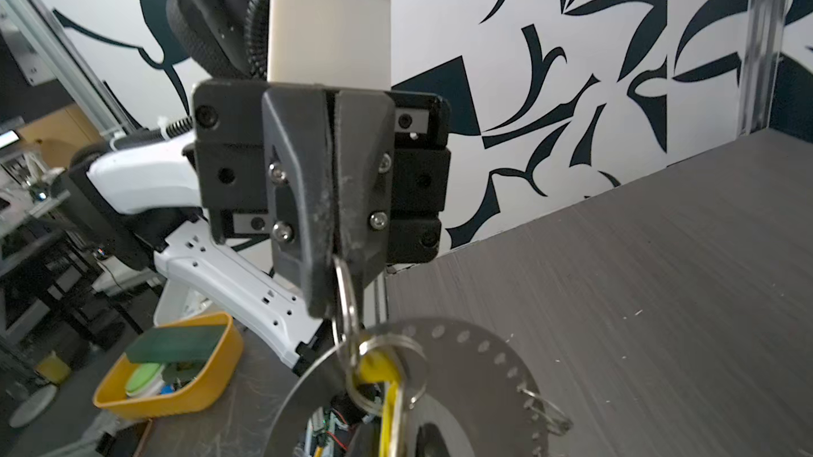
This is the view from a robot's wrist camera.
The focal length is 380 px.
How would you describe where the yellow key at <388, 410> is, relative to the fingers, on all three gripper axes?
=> 1 mm left, 13 mm up and 2 mm back
